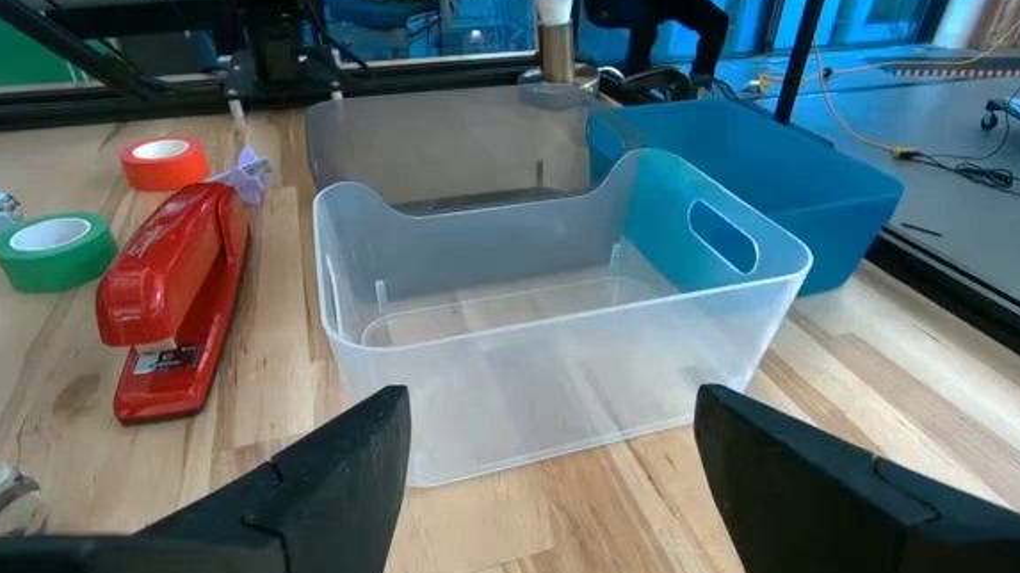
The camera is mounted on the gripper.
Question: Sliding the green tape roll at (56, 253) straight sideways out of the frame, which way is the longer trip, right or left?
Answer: Right.

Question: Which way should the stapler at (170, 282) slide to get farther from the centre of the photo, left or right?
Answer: Left.

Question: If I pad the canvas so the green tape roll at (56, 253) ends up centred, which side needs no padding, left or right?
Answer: Right.

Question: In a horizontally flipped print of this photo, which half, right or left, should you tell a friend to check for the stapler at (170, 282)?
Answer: Right.

